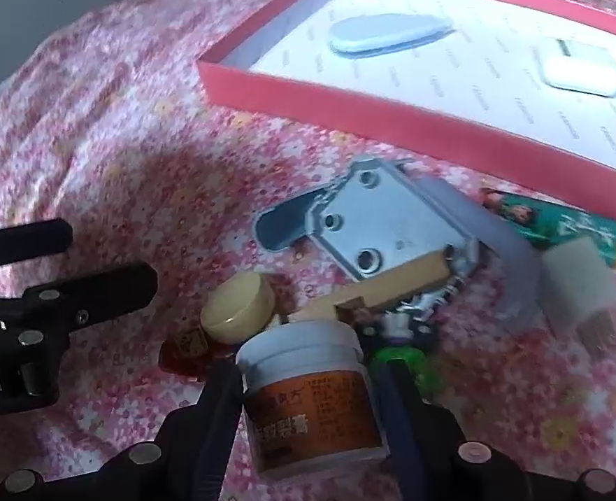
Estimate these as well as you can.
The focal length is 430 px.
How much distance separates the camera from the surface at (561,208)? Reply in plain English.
That's 16.2 cm.
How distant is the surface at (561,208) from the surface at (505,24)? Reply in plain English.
Looks like 18.1 cm.
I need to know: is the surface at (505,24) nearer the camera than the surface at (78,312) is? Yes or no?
No.
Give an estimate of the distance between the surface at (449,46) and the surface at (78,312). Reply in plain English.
Looks like 26.1 cm.
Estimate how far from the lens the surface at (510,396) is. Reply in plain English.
13.7 cm from the camera.
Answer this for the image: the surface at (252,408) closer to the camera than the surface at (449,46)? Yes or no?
Yes.
